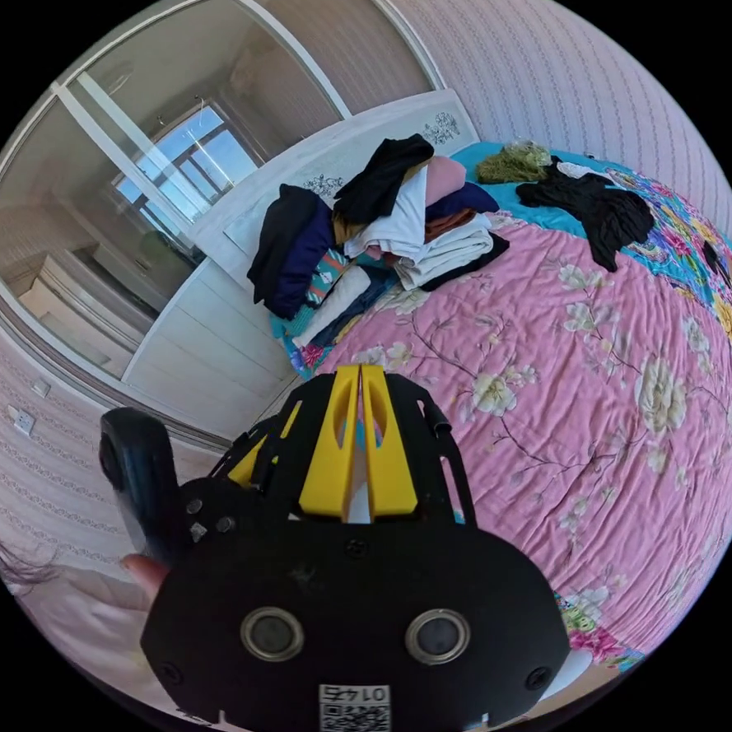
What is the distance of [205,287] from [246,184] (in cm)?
50.4

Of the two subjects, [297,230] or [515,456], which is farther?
[297,230]

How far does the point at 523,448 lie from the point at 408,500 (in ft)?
1.343

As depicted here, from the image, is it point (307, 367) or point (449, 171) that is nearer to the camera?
point (449, 171)

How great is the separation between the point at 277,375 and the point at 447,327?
1.192 meters

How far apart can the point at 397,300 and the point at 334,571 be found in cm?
67.0

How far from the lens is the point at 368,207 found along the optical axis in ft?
1.447

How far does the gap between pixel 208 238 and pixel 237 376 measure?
79.5cm

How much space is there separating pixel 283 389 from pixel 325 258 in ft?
3.781

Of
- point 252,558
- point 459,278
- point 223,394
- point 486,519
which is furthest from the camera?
point 223,394

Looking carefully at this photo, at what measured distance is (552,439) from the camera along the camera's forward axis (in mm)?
327

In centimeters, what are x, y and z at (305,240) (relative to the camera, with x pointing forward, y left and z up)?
(51.2, 15.0, 31.2)

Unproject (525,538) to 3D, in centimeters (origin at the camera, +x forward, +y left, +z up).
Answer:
(26.3, -26.9, -28.6)

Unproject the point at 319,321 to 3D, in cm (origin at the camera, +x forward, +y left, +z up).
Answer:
(68.0, 14.2, 13.5)

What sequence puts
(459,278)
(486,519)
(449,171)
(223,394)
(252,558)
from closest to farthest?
(252,558), (486,519), (449,171), (459,278), (223,394)

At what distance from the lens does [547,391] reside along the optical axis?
1.206ft

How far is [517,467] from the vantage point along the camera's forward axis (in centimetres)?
33.3

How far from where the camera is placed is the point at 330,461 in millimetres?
70

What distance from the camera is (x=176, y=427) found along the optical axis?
1.087 m

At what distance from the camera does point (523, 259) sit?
20.35 inches

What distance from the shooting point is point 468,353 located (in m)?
0.477

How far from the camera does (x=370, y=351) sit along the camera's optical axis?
605 mm

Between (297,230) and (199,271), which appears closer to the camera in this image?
(297,230)
